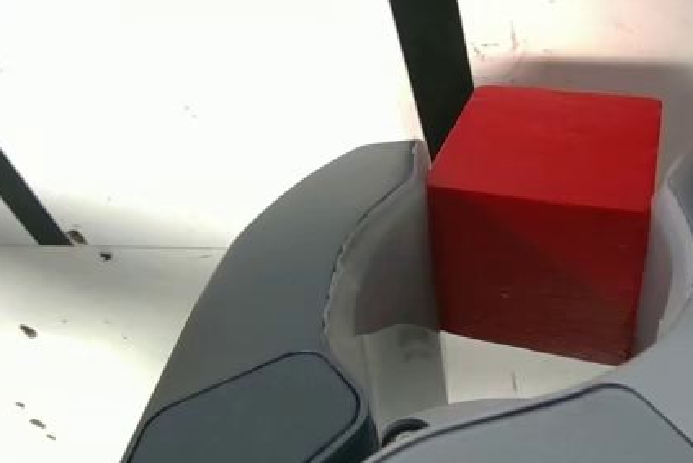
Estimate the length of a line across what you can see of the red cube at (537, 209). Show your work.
True size ~ 5.3 cm
Edge pixels: (520, 345), (553, 91)
Apparent size = sqrt((553 - 520)**2 + (345 - 91)**2) = 256 px
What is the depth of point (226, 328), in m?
0.08
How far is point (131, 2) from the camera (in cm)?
18.5
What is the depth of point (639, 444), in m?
0.06
